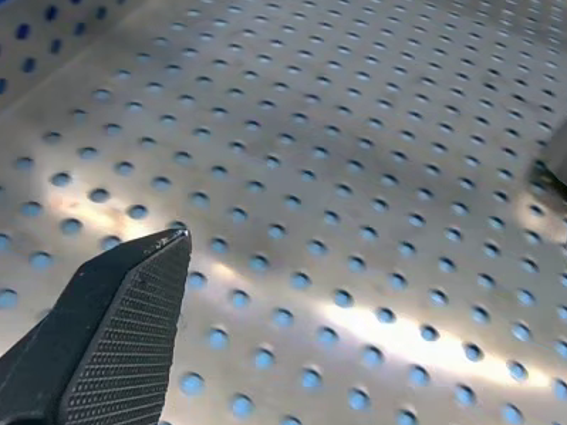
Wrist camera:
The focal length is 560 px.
Estimate how far from the lens the surface at (289, 111) is. I need it in centimeters. Tell me briefly.
Its depth is about 26.3 centimeters.

depth from camera for the surface at (473, 319)
I need it in centimeters. Tell me briefly.
The camera is 20.8 centimeters from the surface at (473, 319).

The surface at (202, 309) — depth? I need it in centimeters. Tell me briefly.
19.3 centimeters.

Say the depth of the surface at (6, 317). I need it in centimeters. Tell me briefly.
That's 18.1 centimeters.

Checking: how far is the surface at (434, 293) from my camera right now? I need it in centimeters. Tell me briefly.
It's 21.4 centimeters away.

Give me the range from the camera to the surface at (344, 90). I need it in centimeters. Tell me briefly.
I'd say 28.0 centimeters.

Depth of the surface at (125, 131) from the viewer? I need it in centimeters. Tell me briefly.
It's 23.7 centimeters away.

Find the distance between the surface at (344, 90) and the surface at (473, 319). I need it in centimeters. Tell me briefly.
13.0 centimeters or so.

